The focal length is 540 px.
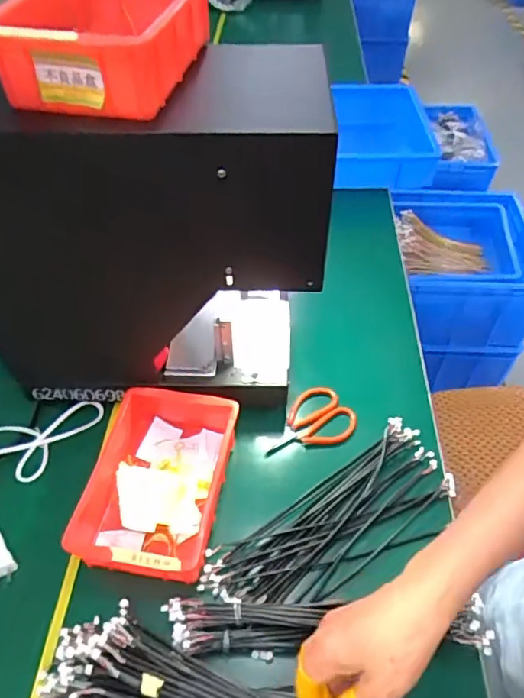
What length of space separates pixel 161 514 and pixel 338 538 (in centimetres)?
18.6

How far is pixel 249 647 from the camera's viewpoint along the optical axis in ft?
1.59

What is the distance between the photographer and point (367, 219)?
3.334 feet

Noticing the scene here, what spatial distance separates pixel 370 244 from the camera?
1019mm

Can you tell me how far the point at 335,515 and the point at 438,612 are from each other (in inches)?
8.77

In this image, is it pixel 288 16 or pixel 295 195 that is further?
pixel 288 16

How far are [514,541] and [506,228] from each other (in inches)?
52.18

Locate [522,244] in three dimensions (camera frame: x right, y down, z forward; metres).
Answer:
(0.724, -0.290, 1.500)

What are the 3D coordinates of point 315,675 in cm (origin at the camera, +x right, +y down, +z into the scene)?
(3.7, 22.5, 37.2)

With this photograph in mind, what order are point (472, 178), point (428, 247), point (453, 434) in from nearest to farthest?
point (453, 434) → point (428, 247) → point (472, 178)

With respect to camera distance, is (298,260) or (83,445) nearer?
(298,260)

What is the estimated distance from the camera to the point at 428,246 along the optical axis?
1.42 meters

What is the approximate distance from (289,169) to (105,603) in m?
0.43

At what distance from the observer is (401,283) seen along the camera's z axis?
105.8 centimetres

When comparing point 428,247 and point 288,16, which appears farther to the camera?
point 288,16

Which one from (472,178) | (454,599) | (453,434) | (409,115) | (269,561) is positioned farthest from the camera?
(472,178)

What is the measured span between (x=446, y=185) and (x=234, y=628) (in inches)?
53.16

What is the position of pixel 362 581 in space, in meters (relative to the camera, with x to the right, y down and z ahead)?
(0.100, 0.232, 0.538)

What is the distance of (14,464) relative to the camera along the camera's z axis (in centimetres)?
61.5

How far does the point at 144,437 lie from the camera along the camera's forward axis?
2.122ft

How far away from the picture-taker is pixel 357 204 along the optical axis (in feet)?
3.27

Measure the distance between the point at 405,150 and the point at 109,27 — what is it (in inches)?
38.24

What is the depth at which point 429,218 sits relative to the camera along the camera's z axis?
147.6 cm
